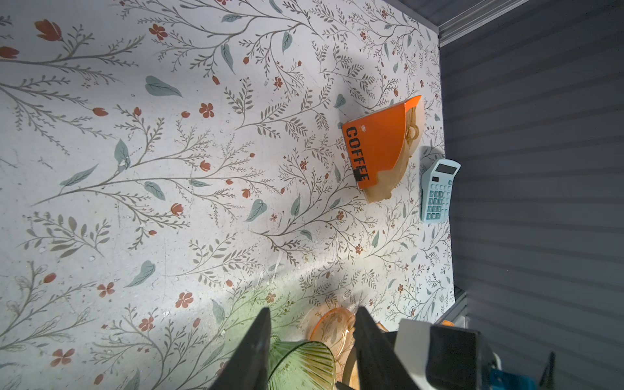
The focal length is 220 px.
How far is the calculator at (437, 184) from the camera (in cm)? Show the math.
True size ≈ 14.5 cm
Edges: (428, 222), (444, 159)
Size in pixels = √((444 - 428)² + (222 - 159)²) = 65 px
Distance = focal length · true size / size in pixels = 220 · 14.5 / 65 = 49.1 cm
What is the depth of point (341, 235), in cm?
37.8
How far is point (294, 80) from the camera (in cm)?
32.4
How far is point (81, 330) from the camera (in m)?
0.193
